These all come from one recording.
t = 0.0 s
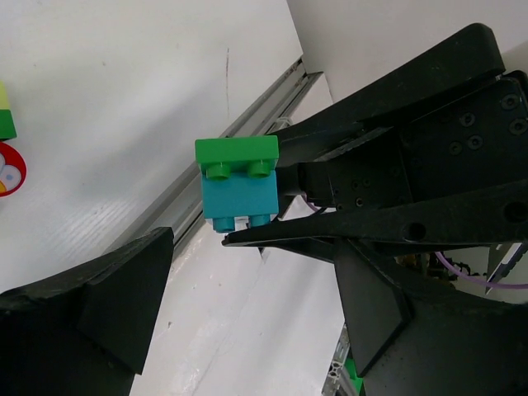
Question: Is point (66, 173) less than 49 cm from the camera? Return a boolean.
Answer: True

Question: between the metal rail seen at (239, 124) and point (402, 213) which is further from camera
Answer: metal rail seen at (239, 124)

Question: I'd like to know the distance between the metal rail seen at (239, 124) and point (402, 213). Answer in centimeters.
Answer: 38.5

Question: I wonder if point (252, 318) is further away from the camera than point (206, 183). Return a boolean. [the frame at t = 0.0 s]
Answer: True

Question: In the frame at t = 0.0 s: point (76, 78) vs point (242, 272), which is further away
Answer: point (242, 272)

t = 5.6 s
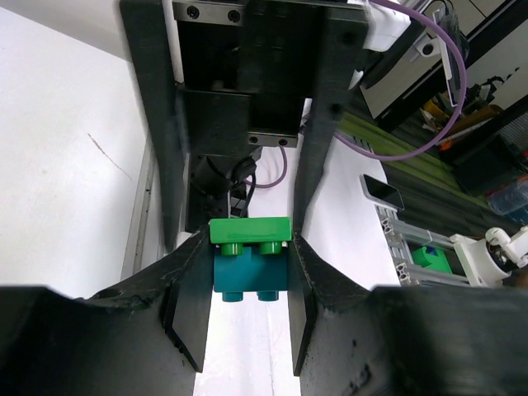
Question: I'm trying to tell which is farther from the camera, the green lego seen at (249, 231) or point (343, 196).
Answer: point (343, 196)

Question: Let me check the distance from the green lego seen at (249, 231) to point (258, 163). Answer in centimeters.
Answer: 54.5

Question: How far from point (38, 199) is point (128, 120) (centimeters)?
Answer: 20.5

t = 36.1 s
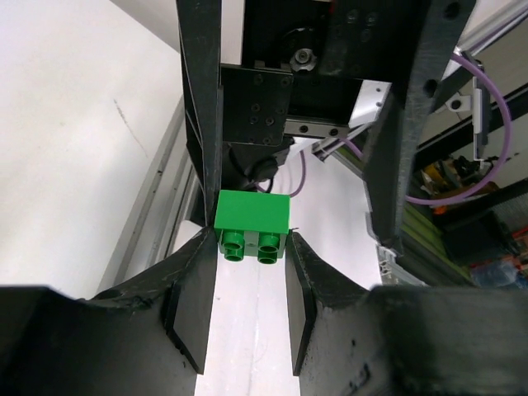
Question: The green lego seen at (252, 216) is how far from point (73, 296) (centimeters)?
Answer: 10.8

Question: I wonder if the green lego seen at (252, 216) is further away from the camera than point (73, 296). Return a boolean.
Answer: True

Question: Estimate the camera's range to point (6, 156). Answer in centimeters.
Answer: 33.9

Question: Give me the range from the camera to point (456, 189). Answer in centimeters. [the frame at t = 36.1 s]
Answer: 412.6

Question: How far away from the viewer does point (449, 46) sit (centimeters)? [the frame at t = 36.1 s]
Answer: 14.6

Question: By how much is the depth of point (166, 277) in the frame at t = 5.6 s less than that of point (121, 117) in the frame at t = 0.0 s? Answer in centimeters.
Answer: 23.5

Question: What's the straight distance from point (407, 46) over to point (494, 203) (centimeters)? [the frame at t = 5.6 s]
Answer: 457.8

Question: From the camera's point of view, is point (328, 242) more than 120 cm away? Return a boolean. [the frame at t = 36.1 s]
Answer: False

